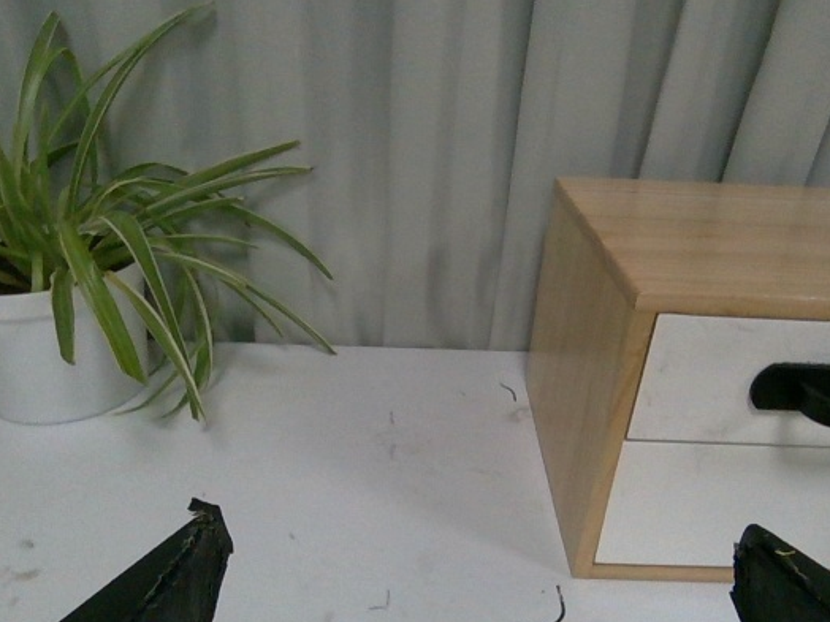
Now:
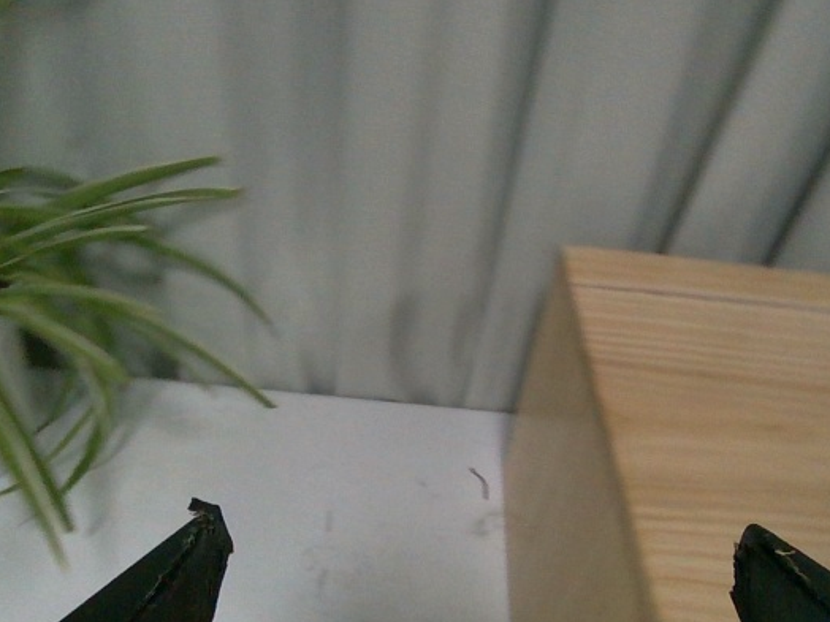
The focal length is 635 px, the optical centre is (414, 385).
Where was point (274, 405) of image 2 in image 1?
[335, 353]
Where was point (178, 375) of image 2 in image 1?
[254, 339]
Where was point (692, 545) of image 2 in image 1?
[652, 270]
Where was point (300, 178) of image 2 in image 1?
[354, 155]
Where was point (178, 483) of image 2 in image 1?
[266, 401]
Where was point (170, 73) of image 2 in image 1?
[262, 82]
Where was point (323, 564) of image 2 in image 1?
[391, 443]
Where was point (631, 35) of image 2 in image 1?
[585, 21]
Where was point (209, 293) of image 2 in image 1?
[284, 258]
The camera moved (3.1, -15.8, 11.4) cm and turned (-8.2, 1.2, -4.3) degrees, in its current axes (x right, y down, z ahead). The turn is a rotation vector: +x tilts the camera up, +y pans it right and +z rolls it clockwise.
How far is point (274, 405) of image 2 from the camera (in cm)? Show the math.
Match in image 1: (335, 353)
Lens distortion: small
With the camera's turn undone = (335, 353) rotated by (8.2, -1.2, 4.3) degrees = (326, 254)
Parallax in y = 254 - 405 = -151 px
Pixels from centre = 254 - 385 = -131 px
Depth = (focal length * move down - pixels from centre * move ahead) / parallax = (635 * (-15.8) - (-131) * 11.4) / (-151) = (-10033 - (-1493.4)) / (-151) = -8539.6 / (-151) = 56.6 cm
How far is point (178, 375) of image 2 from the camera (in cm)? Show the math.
Match in image 1: (254, 339)
Lens distortion: small
With the camera's turn undone = (254, 339) rotated by (8.2, -1.2, 4.3) degrees = (243, 233)
Parallax in y = 233 - 375 = -142 px
Pixels from centre = 233 - 385 = -152 px
Depth = (focal length * move down - pixels from centre * move ahead) / parallax = (635 * (-15.8) - (-152) * 11.4) / (-142) = (-10033 - (-1732.8)) / (-142) = -8300.2 / (-142) = 58.5 cm
